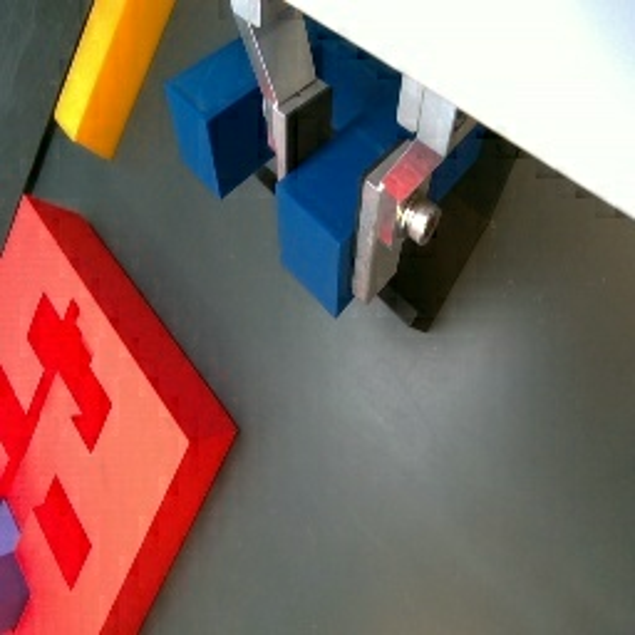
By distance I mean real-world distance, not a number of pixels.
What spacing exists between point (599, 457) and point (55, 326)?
0.388 metres

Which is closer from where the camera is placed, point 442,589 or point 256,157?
point 256,157

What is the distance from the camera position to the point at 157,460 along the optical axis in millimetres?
241

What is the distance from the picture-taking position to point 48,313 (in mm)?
320

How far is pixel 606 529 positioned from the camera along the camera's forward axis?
0.186 metres

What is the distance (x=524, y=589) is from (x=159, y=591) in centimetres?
25.8

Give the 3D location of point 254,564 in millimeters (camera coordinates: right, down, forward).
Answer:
(-39, 127, 268)

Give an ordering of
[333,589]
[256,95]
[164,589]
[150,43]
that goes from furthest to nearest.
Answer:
[150,43], [164,589], [333,589], [256,95]

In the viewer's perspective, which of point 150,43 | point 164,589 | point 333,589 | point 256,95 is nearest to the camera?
point 256,95

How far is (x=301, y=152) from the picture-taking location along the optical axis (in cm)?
14.9

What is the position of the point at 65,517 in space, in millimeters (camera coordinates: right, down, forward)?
(-194, 117, 306)

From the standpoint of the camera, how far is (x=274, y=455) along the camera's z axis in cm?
26.6

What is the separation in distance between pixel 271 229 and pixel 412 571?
0.188 meters

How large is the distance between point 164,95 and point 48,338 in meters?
0.183

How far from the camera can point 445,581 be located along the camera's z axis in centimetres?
21.6

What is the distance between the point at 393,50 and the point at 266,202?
21.2cm

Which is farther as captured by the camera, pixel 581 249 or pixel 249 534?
pixel 249 534

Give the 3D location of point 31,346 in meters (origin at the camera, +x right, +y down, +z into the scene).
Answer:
(-0.221, 0.015, 0.305)

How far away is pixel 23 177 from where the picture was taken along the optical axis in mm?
397

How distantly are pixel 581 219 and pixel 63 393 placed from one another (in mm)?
356

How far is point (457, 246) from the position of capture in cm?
21.6

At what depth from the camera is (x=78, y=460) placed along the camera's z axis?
27.3cm

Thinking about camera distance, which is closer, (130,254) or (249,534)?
(249,534)
